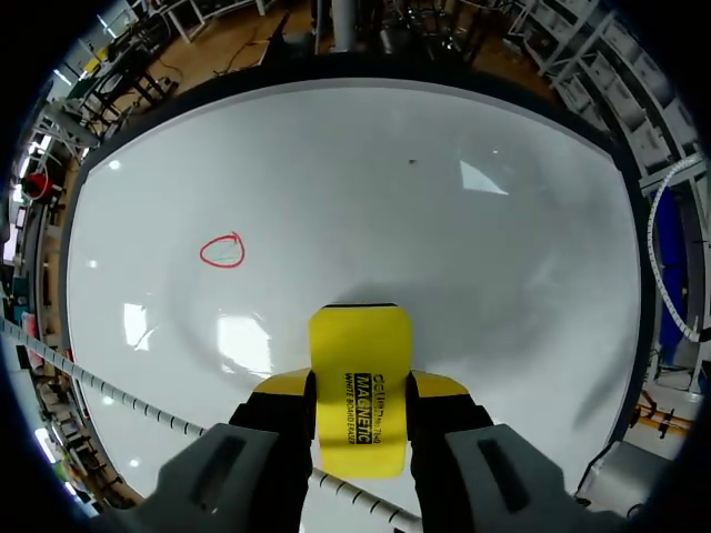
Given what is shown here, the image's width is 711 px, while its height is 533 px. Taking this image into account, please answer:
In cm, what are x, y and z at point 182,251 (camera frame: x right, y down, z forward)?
(-13.8, -1.6, 14.2)

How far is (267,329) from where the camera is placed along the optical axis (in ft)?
0.456

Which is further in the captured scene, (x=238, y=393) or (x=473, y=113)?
(x=473, y=113)

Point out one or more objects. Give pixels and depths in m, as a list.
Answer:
- eraser (358, 360): 0.097 m

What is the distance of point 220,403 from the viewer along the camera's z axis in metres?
0.133

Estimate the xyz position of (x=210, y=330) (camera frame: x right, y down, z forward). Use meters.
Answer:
(-0.107, 0.042, 0.138)

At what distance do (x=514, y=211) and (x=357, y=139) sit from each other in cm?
13.1

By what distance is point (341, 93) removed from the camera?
0.506 ft

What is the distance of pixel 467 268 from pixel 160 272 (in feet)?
0.773

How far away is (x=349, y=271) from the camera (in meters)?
0.143

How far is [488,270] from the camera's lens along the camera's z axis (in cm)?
14.4

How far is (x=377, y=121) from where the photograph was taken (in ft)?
0.498

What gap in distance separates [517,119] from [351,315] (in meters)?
0.240

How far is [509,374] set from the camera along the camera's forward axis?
0.138m

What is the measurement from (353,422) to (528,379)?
0.475ft

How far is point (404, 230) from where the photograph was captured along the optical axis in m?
0.145
